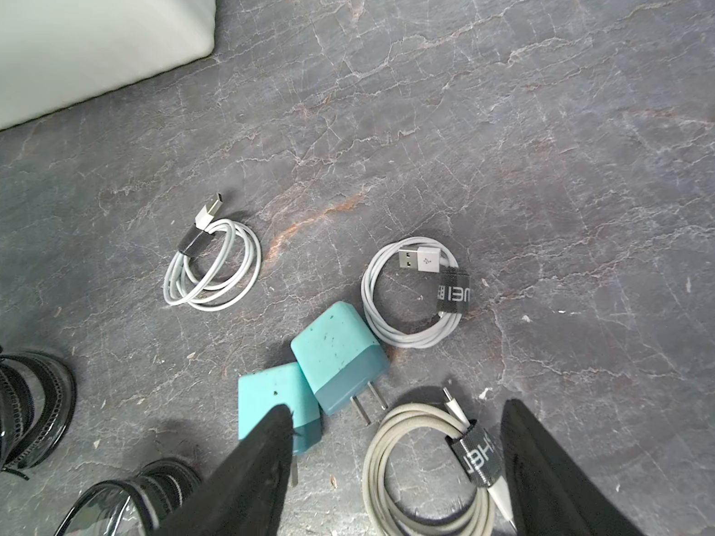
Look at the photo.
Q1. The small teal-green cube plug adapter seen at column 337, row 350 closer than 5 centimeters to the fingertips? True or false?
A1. false

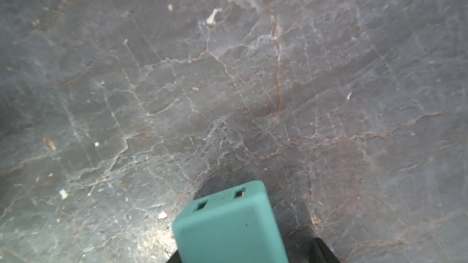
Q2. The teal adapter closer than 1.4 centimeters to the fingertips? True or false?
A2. false

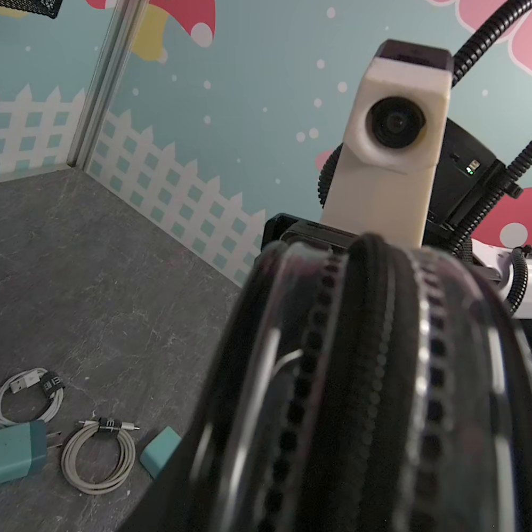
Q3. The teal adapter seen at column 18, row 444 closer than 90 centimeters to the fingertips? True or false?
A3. true

